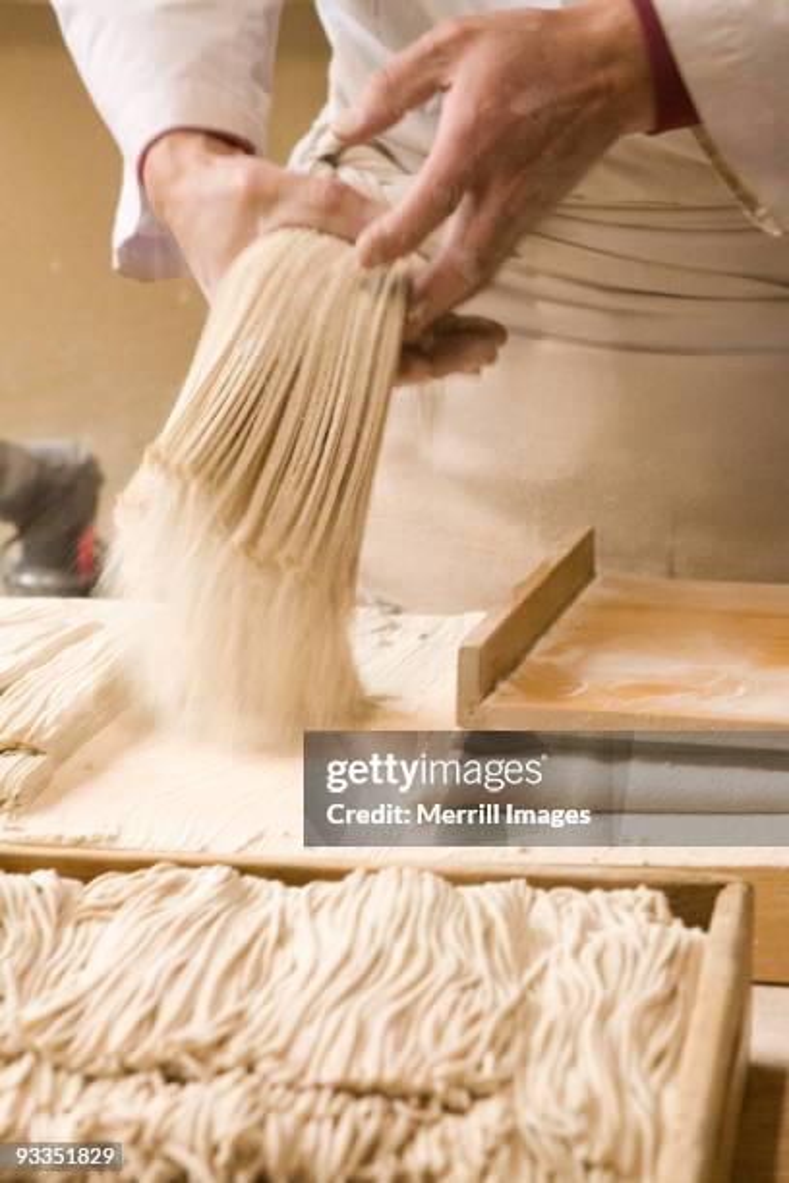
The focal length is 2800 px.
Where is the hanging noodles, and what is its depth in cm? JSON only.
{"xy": [265, 497], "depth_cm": 124.5}
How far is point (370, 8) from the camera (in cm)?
128.4
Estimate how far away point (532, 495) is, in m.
1.434
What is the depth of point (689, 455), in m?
1.405
